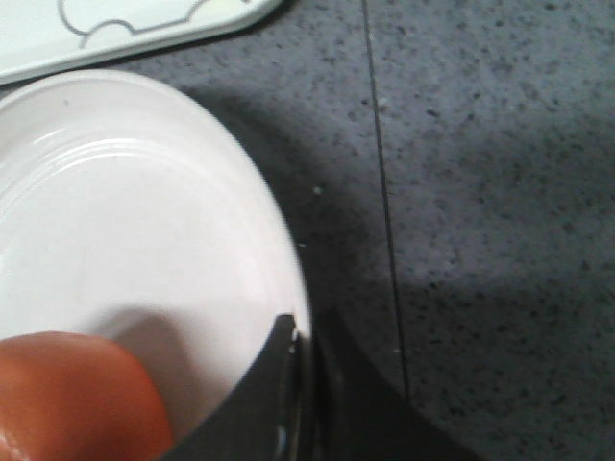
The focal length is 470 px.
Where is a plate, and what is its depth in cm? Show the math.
Position in the image: (146, 240)
Edge pixels: (155, 82), (155, 382)
Span in pixels = 382 − 82 = 300 px
Physical span ≈ 9.4 cm
Depth = focal length × physical span / span in pixels = 470 × 9.4 / 300 = 14.7 cm
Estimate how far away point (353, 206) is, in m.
0.163
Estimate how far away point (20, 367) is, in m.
0.117
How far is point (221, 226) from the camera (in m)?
0.150
